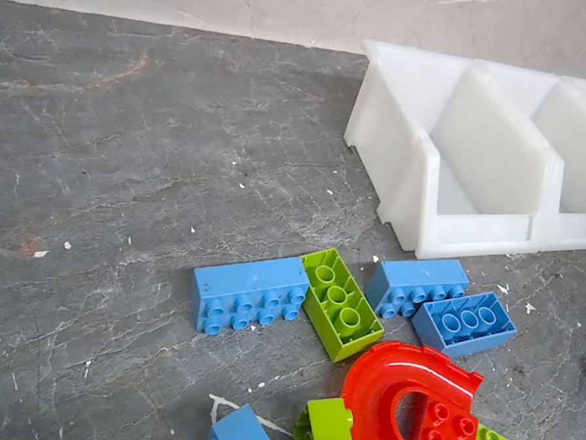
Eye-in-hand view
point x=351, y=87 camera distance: 19.4 inches
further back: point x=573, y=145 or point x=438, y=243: Point x=573, y=145
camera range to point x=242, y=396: 9.3 inches
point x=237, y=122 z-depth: 15.7 inches
